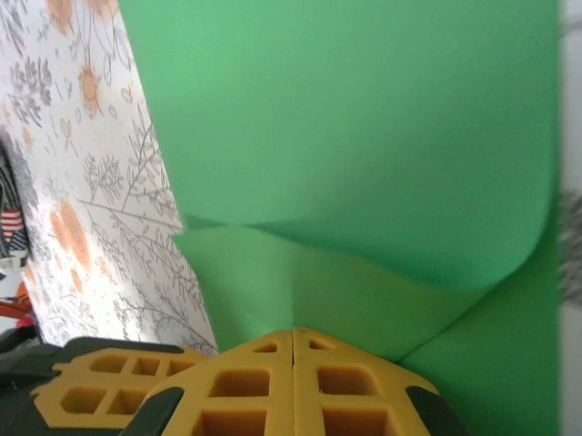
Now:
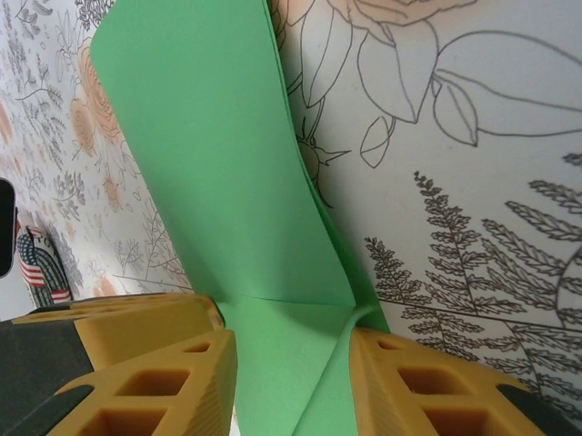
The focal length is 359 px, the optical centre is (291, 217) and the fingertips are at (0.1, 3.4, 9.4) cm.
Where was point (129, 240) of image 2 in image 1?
[106, 157]
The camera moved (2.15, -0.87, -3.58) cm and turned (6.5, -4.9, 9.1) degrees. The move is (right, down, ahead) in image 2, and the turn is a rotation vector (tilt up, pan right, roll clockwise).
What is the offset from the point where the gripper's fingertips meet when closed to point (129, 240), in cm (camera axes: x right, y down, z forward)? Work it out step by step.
Same point in image 1: (106, 157)
Lens distortion: small
Without the rotation = (106, 157) rotated by (-6.5, 4.9, -9.1) degrees = (141, 226)
Shift in y = 226 − 240 = -14 px
Pixels from centre = 226 − 217 = 9 px
Depth = (focal length × move down − pixels from centre × move ahead) ÷ shift = (359 × (-0.87) − 9 × (-3.58)) ÷ (-14) = (-312.33 − (-32.22)) ÷ (-14) = -280.11 ÷ (-14) = 20.0 cm
Right of the camera = (x − centre x) × depth ÷ focal length = (129 − 291) × 20.0 ÷ 359 = -9.0 cm
Down from the camera = (y − centre y) × depth ÷ focal length = (240 − 217) × 20.0 ÷ 359 = 1.3 cm
From the fingertips = (right, down, depth) − fingertips = (-9.0, 1.3, 20.0) − (0.1, 3.4, 9.4) = (-9.1, -2.1, 10.6) cm
If I closed now, would that point be between the fingertips? no
